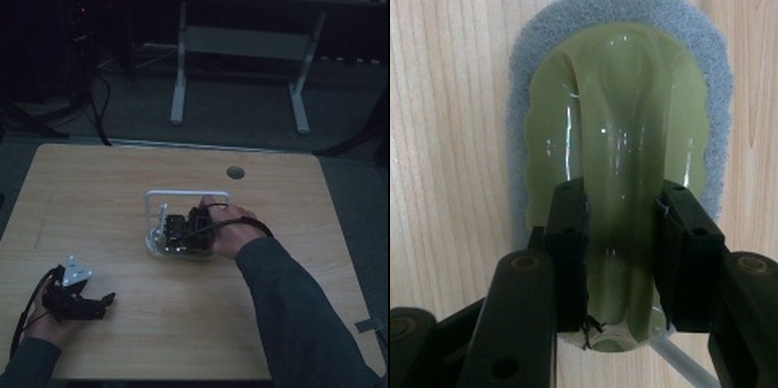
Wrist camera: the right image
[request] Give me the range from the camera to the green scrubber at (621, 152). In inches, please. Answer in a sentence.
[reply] Looking through the camera, the green scrubber at (621, 152) is about 3.7 inches away.
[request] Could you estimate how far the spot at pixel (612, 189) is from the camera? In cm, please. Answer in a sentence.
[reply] The spot at pixel (612, 189) appears at a camera distance of 9.6 centimeters.
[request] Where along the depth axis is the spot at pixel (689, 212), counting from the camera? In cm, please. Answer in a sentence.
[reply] The spot at pixel (689, 212) appears at a camera distance of 8.5 centimeters.
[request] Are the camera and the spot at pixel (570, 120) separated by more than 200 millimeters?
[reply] No
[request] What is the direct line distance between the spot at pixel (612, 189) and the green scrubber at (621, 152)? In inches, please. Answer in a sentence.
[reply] The vector from the spot at pixel (612, 189) to the green scrubber at (621, 152) has a length of 0.4 inches.
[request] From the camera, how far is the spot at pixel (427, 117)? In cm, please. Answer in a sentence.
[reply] The distance from the camera to the spot at pixel (427, 117) is 16.5 centimeters.
